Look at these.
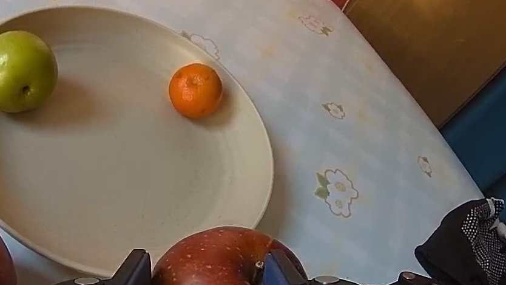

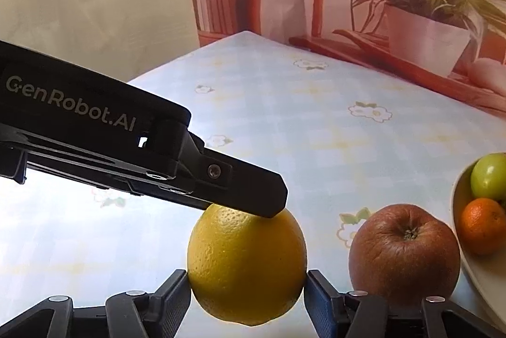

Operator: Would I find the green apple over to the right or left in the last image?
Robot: right
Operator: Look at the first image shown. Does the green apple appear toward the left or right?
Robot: left
